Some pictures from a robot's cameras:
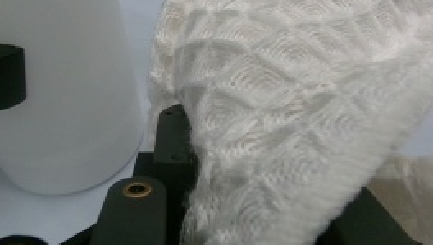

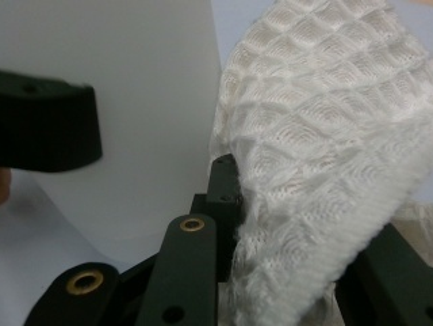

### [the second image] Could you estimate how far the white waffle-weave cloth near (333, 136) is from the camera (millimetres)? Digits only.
77

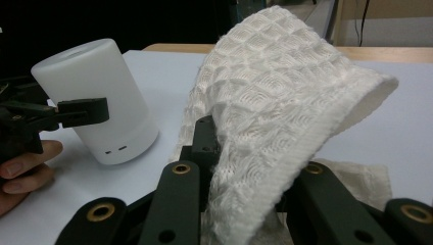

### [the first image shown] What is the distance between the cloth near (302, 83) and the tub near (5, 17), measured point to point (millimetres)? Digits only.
93

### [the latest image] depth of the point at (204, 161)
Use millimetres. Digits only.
84

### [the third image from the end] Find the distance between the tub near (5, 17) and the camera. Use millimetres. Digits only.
107

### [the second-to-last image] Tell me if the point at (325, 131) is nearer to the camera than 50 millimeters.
no

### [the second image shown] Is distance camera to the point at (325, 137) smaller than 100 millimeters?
yes

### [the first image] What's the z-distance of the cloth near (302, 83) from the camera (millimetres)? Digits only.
80

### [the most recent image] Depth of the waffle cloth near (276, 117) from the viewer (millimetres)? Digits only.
74

